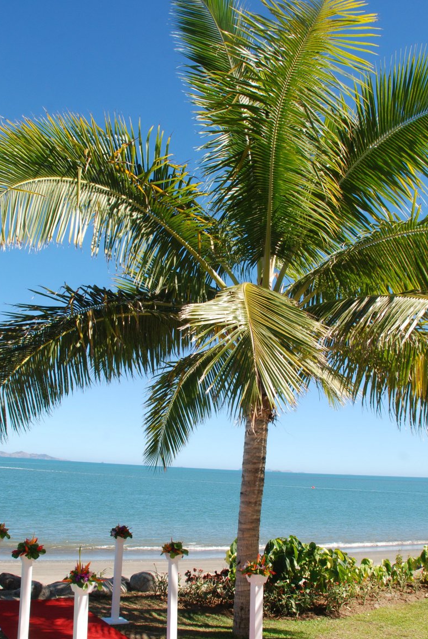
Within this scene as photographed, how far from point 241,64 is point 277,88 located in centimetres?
218

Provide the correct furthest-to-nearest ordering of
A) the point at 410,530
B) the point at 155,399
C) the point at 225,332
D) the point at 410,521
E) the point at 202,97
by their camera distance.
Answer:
the point at 410,521 > the point at 410,530 > the point at 155,399 > the point at 202,97 > the point at 225,332

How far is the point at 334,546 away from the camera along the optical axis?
2487 centimetres

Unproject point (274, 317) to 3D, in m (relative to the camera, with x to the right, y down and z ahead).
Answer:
(0.47, -0.01, 4.64)

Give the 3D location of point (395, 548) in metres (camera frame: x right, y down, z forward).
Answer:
(7.59, 9.55, 24.27)

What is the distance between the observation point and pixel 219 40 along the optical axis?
7629mm

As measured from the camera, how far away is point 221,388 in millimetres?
5315

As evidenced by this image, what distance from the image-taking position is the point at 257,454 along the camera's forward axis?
7.25 metres

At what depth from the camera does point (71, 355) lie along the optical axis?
259 inches

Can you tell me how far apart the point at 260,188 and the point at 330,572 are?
5.84m

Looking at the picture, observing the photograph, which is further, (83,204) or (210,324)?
(83,204)

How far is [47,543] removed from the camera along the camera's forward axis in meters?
22.6

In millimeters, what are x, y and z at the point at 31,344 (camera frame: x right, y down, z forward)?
(-2022, 273, 6439)

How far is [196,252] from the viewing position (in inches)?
269

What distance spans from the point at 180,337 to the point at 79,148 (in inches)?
101

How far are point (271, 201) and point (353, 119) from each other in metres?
1.55

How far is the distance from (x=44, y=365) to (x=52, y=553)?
601 inches

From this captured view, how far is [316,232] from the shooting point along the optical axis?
6.72 m

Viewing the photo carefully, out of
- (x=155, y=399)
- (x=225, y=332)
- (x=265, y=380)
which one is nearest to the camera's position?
(x=265, y=380)

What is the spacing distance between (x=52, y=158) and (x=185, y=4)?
10.1 feet

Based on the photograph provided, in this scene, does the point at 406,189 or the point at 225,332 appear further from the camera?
the point at 406,189

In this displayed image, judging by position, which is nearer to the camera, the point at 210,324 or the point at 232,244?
the point at 210,324

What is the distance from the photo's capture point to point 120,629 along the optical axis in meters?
7.12
